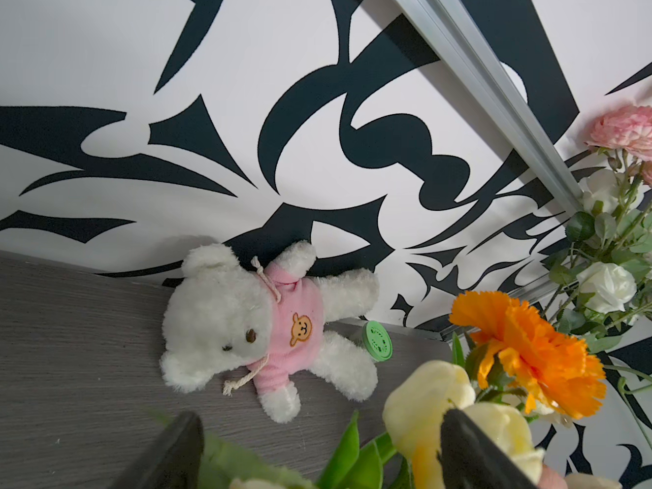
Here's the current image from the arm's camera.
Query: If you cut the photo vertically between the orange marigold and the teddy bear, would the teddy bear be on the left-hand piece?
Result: yes
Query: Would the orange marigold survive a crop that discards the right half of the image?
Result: no
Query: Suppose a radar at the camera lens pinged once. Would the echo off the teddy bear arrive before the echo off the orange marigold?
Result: no
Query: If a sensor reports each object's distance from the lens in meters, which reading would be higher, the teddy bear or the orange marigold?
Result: the teddy bear
